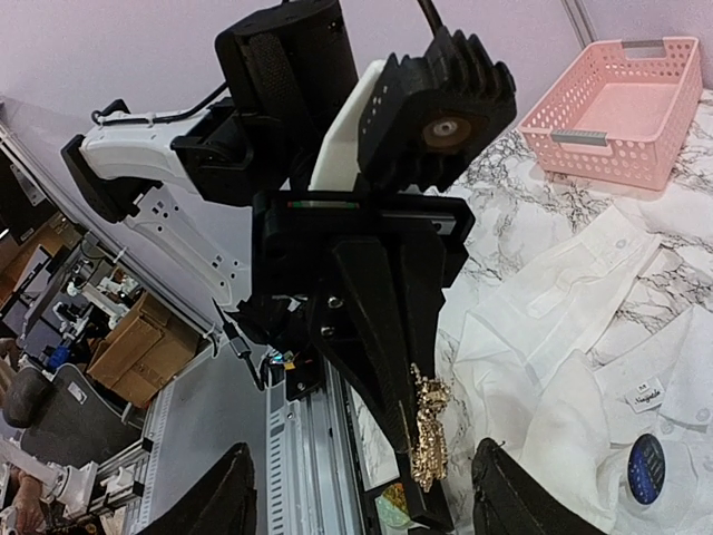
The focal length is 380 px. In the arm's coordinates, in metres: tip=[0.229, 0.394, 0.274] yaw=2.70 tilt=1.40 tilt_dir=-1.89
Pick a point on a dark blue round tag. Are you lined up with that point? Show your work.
Dark blue round tag: at (647, 463)
Spot straight below the gripper: (415, 488)
Offset right in the picture ≈ 0.085 m
Offset up in the picture ≈ 0.012 m
Picture right, in the arm's axes = (cos(yaw), sin(yaw)) = (cos(2.70), sin(2.70)) = (-0.904, 0.427)
Picture up, in the arm's axes = (-sin(yaw), cos(yaw)) = (-0.427, -0.904)
Move = offset right × picture right + offset up × picture up = 0.085 × (-0.904, 0.427) + 0.012 × (-0.427, -0.904) = (-0.082, 0.025) m
New position = tip + move = (0.229, 0.394) + (-0.082, 0.025) = (0.147, 0.419) m
Length of the move = √((-0.082)² + 0.025²) = 0.086 m
Lined up (within 0.02 m)? 0.086 ≥ 0.02, so no
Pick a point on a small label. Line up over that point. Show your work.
Small label: at (647, 396)
Spot straight below the gripper: (415, 488)
Offset right in the picture ≈ 0.115 m
Offset up in the picture ≈ 0.079 m
Picture right, in the arm's axes = (cos(yaw), sin(yaw)) = (cos(2.70), sin(2.70)) = (-0.904, 0.427)
Picture up, in the arm's axes = (-sin(yaw), cos(yaw)) = (-0.427, -0.904)
Move = offset right × picture right + offset up × picture up = 0.115 × (-0.904, 0.427) + 0.079 × (-0.427, -0.904) = (-0.138, -0.022) m
New position = tip + move = (0.229, 0.394) + (-0.138, -0.022) = (0.091, 0.372) m
Length of the move = √((-0.138)² + (-0.022)²) = 0.140 m
Lined up before moving (within 0.02 m)? 0.140 ≥ 0.02, so no
